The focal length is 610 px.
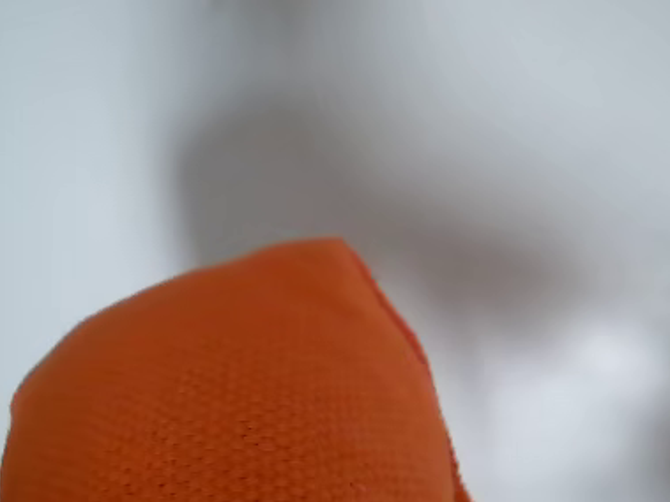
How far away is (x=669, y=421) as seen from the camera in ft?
0.711

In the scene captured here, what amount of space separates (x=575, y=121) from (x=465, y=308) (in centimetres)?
7.1

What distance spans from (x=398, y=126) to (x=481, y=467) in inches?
5.20

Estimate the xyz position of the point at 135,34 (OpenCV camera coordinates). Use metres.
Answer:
(-0.071, -0.077, 0.227)

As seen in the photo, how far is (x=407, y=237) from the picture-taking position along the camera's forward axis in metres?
0.223

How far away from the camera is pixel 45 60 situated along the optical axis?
0.769 ft

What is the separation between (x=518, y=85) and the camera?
0.678ft

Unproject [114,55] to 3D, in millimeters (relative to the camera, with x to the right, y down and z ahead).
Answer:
(-80, -71, 229)

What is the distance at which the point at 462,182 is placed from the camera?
0.707ft

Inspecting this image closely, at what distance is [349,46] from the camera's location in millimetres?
214

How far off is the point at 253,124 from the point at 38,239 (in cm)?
10.4

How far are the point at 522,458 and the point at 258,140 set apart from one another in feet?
0.506

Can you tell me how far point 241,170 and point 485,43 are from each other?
9.3cm

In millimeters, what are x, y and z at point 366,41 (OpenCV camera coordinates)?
(10, -69, 212)

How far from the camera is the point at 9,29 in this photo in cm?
23.4

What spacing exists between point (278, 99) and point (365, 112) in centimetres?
3.1

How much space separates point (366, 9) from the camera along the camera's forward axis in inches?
8.30

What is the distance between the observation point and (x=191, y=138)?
22.9 centimetres
